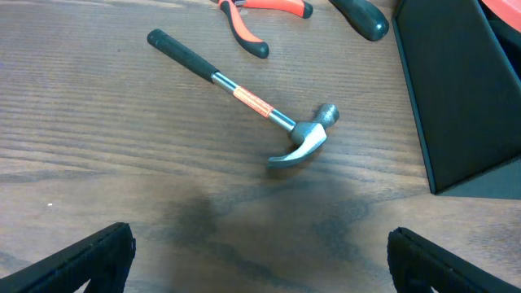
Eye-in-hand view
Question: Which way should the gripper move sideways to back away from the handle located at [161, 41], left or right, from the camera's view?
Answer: Right

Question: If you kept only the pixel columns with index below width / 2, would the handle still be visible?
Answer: Yes

